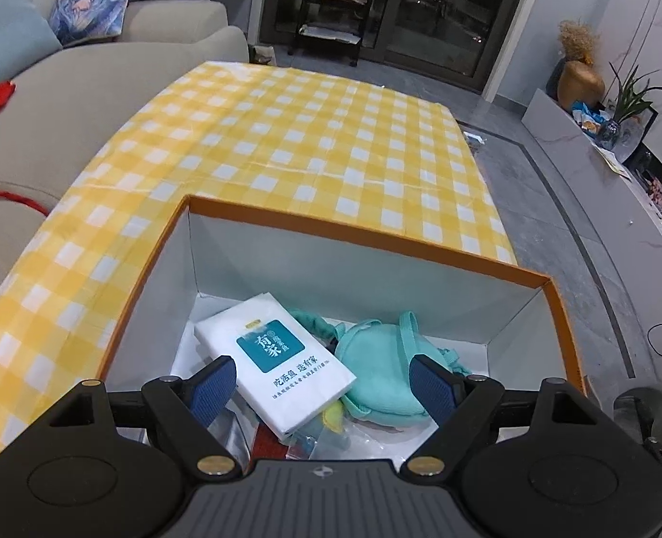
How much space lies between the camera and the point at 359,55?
2134mm

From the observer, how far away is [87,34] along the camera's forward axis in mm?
711

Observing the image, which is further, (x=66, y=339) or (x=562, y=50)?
(x=562, y=50)

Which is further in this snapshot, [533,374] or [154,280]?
[533,374]

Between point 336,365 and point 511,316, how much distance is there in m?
0.17

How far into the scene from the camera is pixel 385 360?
0.27 m

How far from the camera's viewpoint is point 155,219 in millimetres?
356

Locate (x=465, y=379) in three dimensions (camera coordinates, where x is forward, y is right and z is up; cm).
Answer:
(9.8, 4.0, -3.3)

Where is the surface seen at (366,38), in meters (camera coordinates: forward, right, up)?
(2.077, 0.254, 1.580)

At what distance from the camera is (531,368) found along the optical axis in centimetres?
25.4

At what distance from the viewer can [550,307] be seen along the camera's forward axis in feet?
0.82

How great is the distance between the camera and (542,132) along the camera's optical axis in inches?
74.26

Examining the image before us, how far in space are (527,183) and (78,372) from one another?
5.836 ft

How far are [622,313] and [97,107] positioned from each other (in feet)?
5.71

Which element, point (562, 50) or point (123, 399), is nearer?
point (123, 399)

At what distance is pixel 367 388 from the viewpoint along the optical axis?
25.1 centimetres

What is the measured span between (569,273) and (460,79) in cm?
178.7

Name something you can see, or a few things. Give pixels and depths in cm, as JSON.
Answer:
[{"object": "teal label", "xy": [273, 364], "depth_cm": 22.6}, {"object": "gold vase", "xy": [582, 83], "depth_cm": 151.9}, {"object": "orange-rimmed white box", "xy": [371, 240], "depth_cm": 24.6}, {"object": "teal plush bag", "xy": [381, 371], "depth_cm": 26.3}, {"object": "beige sofa", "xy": [81, 90], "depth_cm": 52.8}, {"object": "yellow checked table", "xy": [311, 143], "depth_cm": 51.4}]
